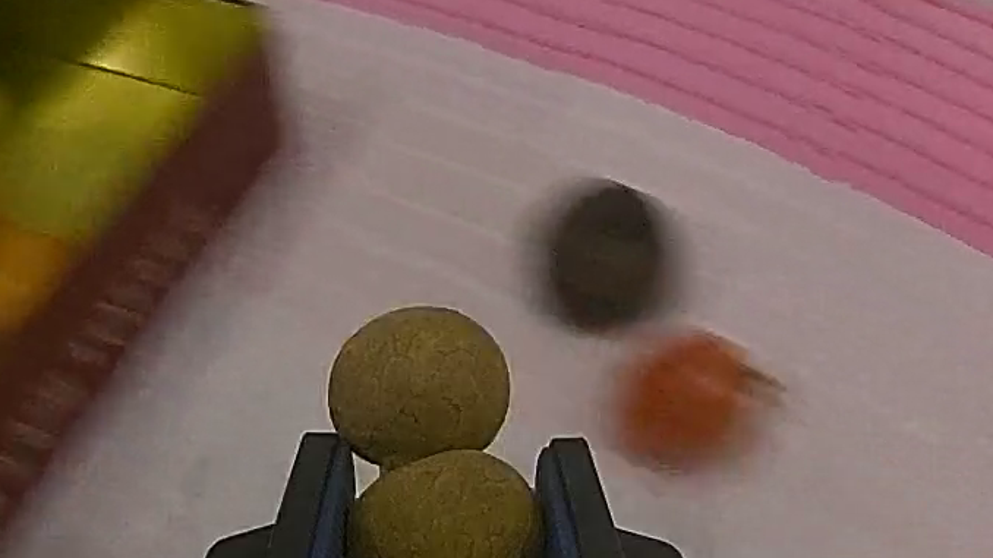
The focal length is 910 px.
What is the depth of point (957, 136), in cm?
29.5
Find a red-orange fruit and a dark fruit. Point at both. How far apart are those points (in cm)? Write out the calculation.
Red-orange fruit: pixel (686, 402), depth ~ 20.6 cm
Dark fruit: pixel (605, 255), depth ~ 23.6 cm
Offset across the image ~ 3.7 cm
Depth offset = 23.6 - 20.6 = 3.0 cm
Straight-line distance = sqrt(offset across the image**2 + depth offset**2) = sqrt(3.7**2 + 3.0**2) = 4.8 cm
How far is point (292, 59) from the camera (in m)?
0.338
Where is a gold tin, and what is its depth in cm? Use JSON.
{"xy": [27, 57], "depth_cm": 34.1}
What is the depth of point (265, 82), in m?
0.274
